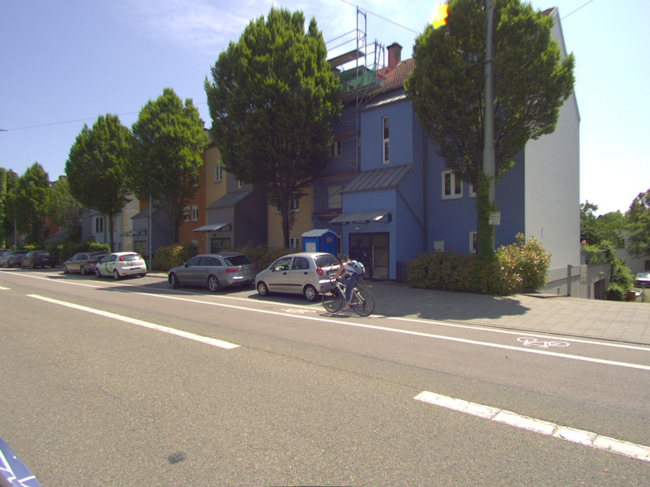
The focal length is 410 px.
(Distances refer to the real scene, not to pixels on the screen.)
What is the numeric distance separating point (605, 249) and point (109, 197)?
1599 inches

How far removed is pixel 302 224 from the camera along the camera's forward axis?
24.1 meters

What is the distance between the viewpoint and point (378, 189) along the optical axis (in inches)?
686

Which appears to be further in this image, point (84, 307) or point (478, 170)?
point (478, 170)

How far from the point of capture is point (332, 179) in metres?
22.1

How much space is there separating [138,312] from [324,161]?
1309 centimetres

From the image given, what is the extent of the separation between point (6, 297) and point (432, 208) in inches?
648

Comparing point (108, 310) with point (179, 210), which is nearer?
point (108, 310)

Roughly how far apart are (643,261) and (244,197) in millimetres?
58986

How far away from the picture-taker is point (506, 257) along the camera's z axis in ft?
43.5

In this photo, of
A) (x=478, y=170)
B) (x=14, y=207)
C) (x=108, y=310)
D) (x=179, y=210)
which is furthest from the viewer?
(x=14, y=207)

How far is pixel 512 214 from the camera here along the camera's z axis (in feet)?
53.7

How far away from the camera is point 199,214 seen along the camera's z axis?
31459 millimetres

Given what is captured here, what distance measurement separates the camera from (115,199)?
34744 mm

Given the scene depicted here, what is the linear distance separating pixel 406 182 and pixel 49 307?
13.6 meters

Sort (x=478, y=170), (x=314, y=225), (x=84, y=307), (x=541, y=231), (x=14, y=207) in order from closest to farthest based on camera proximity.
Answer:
(x=84, y=307)
(x=478, y=170)
(x=541, y=231)
(x=314, y=225)
(x=14, y=207)

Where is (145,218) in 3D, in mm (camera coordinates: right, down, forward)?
(-14300, -1943, 31882)

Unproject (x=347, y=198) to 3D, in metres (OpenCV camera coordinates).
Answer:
(1.00, -2.03, 18.66)

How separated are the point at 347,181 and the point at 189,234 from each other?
1629 cm

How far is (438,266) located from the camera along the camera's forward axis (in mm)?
14168

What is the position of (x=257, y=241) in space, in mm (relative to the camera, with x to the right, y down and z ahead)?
(-4291, -151, 25674)

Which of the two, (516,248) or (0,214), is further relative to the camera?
(0,214)

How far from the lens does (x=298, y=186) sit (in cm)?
2155
